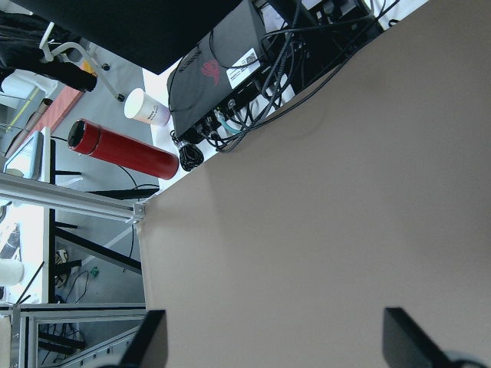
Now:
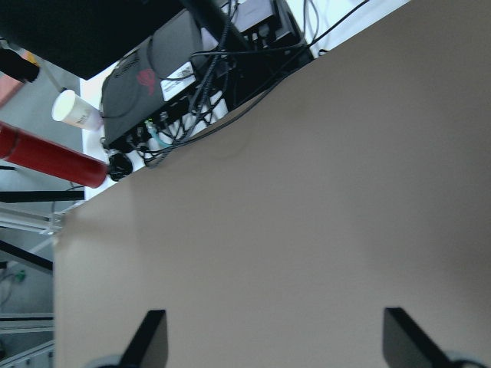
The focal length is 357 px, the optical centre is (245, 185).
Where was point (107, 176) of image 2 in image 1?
[180, 167]
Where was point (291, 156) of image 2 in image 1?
[369, 128]
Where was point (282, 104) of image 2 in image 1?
[354, 78]
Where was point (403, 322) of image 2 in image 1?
on the gripper
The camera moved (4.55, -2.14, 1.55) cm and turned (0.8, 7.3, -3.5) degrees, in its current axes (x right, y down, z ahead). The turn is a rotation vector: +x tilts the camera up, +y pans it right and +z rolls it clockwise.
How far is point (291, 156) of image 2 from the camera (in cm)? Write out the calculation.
Match in image 1: (369, 128)
Lens distortion: small
With the camera's turn undone = (369, 128) rotated by (-0.8, -7.3, 3.5) degrees = (323, 141)
Disparity in x = 323 − 291 = 32 px
Pixels from centre = 323 − 245 = 78 px
Depth = (focal length × move right − pixels from centre × move ahead) / disparity = (357 × 4.55 − 78 × 1.55) / 32 = (1624.35 − 120.9) / 32 = 1503.45 / 32 = 47.0 cm
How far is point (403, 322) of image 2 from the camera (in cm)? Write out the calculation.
Match in image 1: it moves with the camera, so can't triangulate
Estimated depth ≈ 11.9 cm
